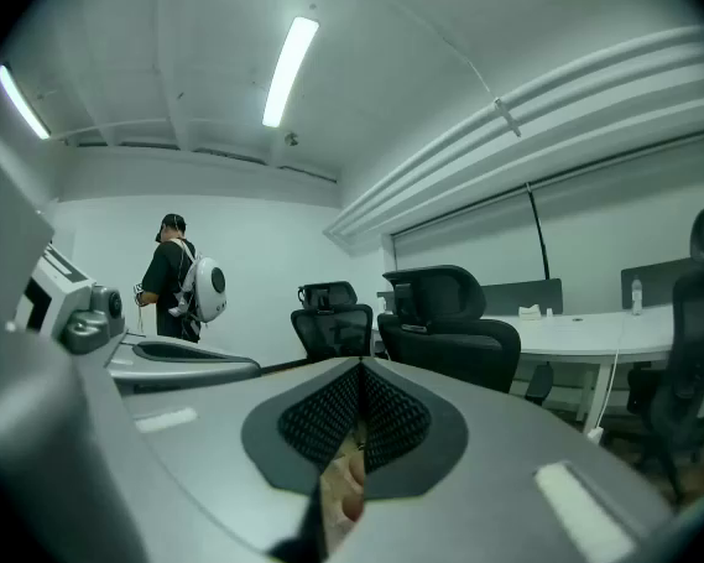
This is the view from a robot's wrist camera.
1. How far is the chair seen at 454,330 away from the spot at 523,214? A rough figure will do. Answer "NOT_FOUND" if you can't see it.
~5 ft
